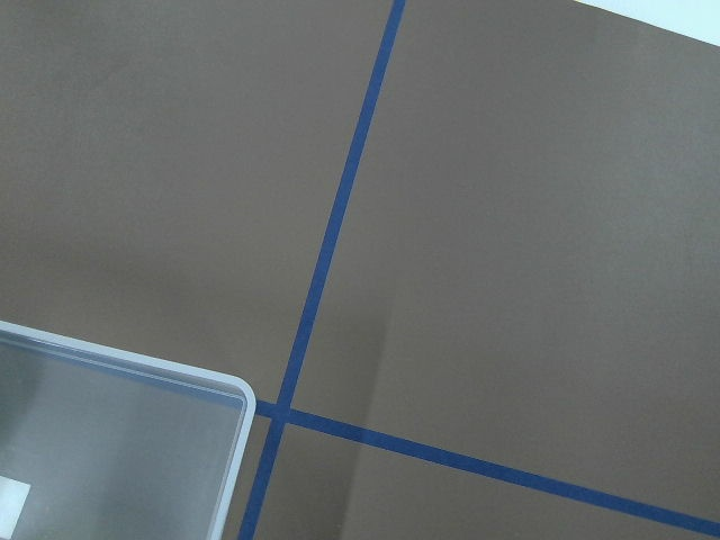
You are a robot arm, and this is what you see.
please estimate depth for pixel column 77, row 385
I need it in cm. Answer: 36.2 cm
Can you measure pixel column 479, row 324 to pixel column 613, row 393? I need it in cm. Answer: 11.3 cm
Report the depth value at pixel column 251, row 81. I need it in cm. Answer: 41.9 cm
So how far is pixel column 582, row 146 from pixel column 251, row 81? I need it in cm. Answer: 27.6 cm
Tell me the distance from the camera to pixel column 624, row 345. I need it in cm. Answer: 40.3 cm
In this picture, how far from the camera is pixel column 582, row 146? I need it in cm. Answer: 43.4 cm
